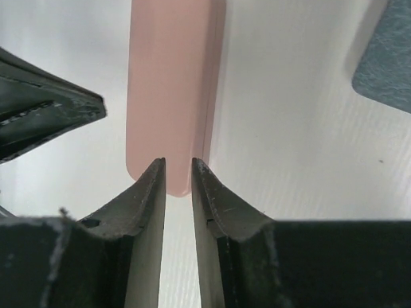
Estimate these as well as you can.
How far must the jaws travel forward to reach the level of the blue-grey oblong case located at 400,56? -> About 4.4 centimetres, forward only.
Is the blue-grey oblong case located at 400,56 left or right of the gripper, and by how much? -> About 11.6 centimetres to the right, I think.
